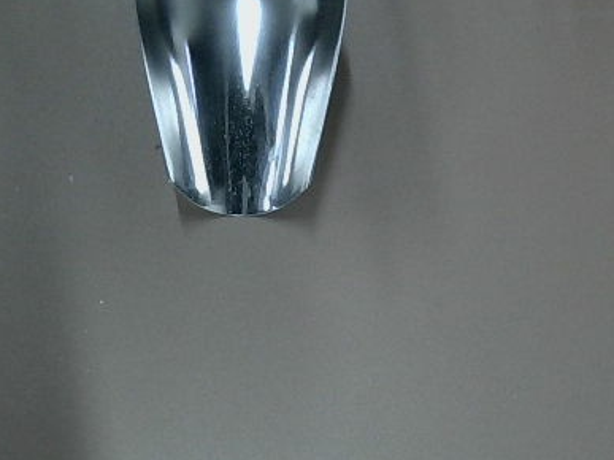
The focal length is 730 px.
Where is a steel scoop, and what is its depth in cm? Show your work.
Position in the image: (243, 10)
Edge pixels: (148, 72), (333, 72)
Apparent size = 333 - 148 = 185 px
Real size ≈ 8.7 cm
Depth = focal length × real size / apparent size = 730 × 8.7 / 185 = 34.3 cm
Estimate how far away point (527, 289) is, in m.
0.380
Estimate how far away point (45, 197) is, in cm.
36.5
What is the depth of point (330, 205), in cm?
37.3
